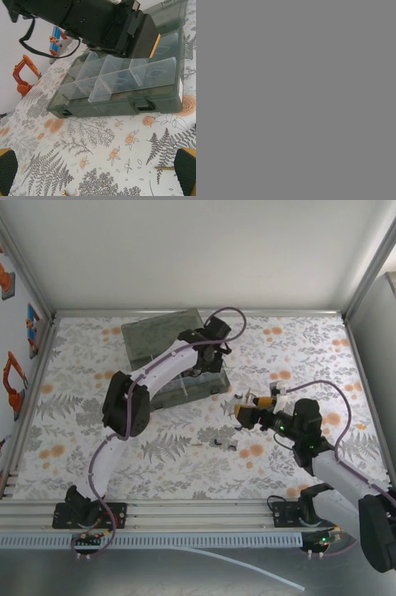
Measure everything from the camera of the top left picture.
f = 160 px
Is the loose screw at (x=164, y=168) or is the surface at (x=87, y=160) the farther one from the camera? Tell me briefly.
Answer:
The surface at (x=87, y=160) is farther.
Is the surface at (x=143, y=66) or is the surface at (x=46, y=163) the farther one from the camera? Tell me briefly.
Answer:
The surface at (x=46, y=163) is farther.
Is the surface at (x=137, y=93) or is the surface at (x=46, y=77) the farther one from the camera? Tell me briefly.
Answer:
The surface at (x=46, y=77) is farther.
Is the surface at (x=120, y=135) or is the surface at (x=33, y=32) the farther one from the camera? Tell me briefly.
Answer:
The surface at (x=33, y=32) is farther.
